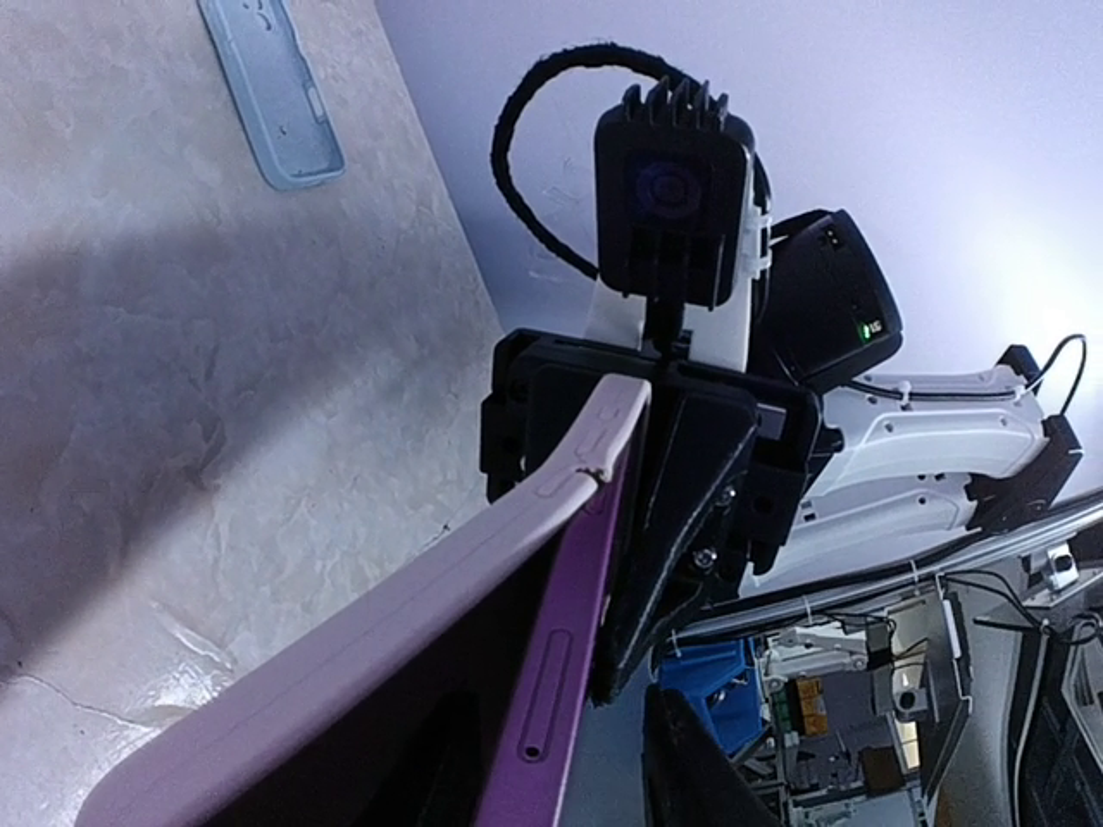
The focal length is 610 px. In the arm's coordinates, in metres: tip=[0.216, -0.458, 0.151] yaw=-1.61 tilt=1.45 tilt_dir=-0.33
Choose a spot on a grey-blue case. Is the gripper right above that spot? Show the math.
Grey-blue case: pixel (278, 99)
Spot straight below the gripper: (117, 723)
Offset right in the image ≈ -0.088 m (as if seen from straight overhead; perspective puts the point's pixel right of the landing spot)
Offset up in the image ≈ 0.302 m
Image right, in the arm's axes = (cos(yaw), sin(yaw)) = (cos(-1.61), sin(-1.61)) = (-0.039, -0.999)
Image up, in the arm's axes = (-sin(yaw), cos(yaw)) = (0.999, -0.039)
Move = offset right × image right + offset up × image up = -0.088 × (-0.039, -0.999) + 0.302 × (0.999, -0.039) = (0.305, 0.076) m
Goal = tip + move = (0.216, -0.458) + (0.305, 0.076) = (0.521, -0.382) m
Distance to move = √(0.305² + 0.076²) = 0.314 m
Lined up (within 0.02 m)? 0.314 ≥ 0.02, so no
